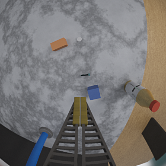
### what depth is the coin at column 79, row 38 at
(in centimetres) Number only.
27.6

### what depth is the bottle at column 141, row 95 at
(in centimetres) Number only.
19.5

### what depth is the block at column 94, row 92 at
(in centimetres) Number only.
28.7

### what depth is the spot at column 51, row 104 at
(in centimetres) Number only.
35.6

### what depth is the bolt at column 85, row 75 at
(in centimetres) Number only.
30.6

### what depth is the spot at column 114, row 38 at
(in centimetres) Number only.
27.0

